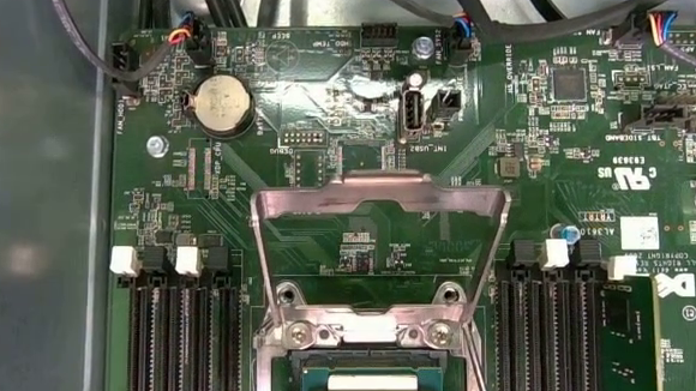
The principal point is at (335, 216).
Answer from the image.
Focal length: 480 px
[request] quick one: x, y, z of the chip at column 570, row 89 from the camera in inches? axes x right, y down, z forward.
[reply] [3.3, -1.8, 6.6]
